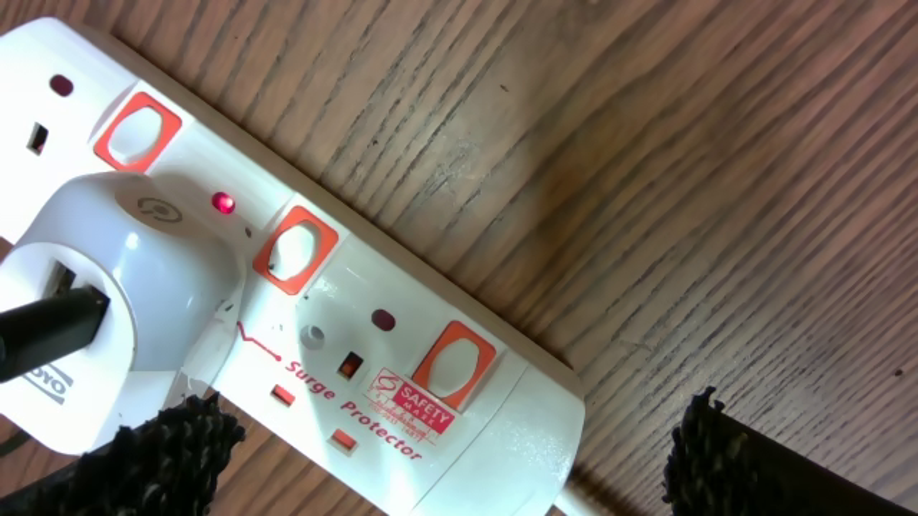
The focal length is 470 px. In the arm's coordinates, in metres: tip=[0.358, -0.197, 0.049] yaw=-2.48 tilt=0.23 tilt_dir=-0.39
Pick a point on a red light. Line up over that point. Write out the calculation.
Red light: at (224, 202)
Spot straight below the gripper: (470, 353)
Offset right in the picture ~ -0.068 m
Offset up in the picture ~ 0.041 m
Picture right, in the arm's axes = (cos(yaw), sin(yaw)) = (cos(-2.48), sin(-2.48)) = (-0.789, -0.614)
Picture up, in the arm's axes = (-sin(yaw), cos(yaw)) = (0.614, -0.789)
Move = offset right * picture right + offset up * picture up = -0.068 * (-0.789, -0.614) + 0.041 * (0.614, -0.789) = (0.079, 0.009) m
Goal = tip + move = (0.358, -0.197) + (0.079, 0.009) = (0.437, -0.188) m
Distance to move = sqrt(0.079**2 + 0.009**2) = 0.080 m
Lined up already (within 0.02 m)? 0.080 >= 0.02, so no
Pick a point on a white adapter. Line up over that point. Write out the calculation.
White adapter: at (112, 238)
Spot straight below the gripper: (470, 353)
Offset right in the picture ~ -0.072 m
Offset up in the picture ~ 0.037 m
Picture right, in the arm's axes = (cos(yaw), sin(yaw)) = (cos(-2.48), sin(-2.48)) = (-0.789, -0.614)
Picture up, in the arm's axes = (-sin(yaw), cos(yaw)) = (0.614, -0.789)
Move = offset right * picture right + offset up * picture up = -0.072 * (-0.789, -0.614) + 0.037 * (0.614, -0.789) = (0.080, 0.015) m
Goal = tip + move = (0.358, -0.197) + (0.080, 0.015) = (0.438, -0.182) m
Distance to move = sqrt(0.080**2 + 0.015**2) = 0.081 m
Lined up already (within 0.02 m)? 0.081 >= 0.02, so no
